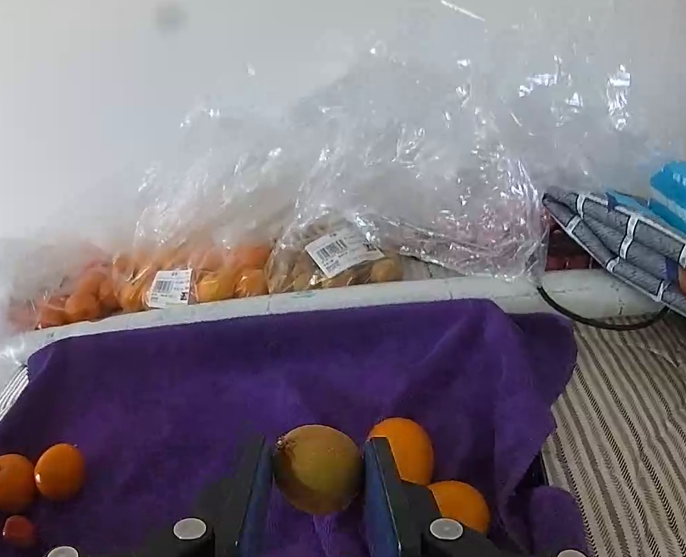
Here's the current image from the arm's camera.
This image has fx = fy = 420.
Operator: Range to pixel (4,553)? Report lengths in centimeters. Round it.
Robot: 14 cm.
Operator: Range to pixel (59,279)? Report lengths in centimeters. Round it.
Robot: 38 cm.
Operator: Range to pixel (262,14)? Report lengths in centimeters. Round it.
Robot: 34 cm.
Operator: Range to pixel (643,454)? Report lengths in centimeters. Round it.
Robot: 16 cm.
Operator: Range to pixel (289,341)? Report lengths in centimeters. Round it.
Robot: 26 cm.
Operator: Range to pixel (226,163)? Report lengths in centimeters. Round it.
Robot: 38 cm.
